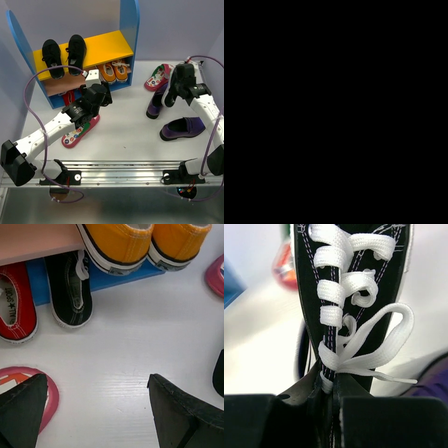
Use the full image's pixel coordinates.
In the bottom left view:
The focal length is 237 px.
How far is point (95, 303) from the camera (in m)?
0.42
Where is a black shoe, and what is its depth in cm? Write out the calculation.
Position in the image: (70, 288)
Edge pixels: (50, 293), (90, 287)
Size in the image = √((90 - 50)² + (293 - 287)²) = 40 px
Actual size ≈ 6.1 cm
Distance = focal length × actual size / size in the image = 237 × 6.1 / 40 = 36.1 cm
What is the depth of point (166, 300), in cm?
44.5
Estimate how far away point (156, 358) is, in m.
0.41
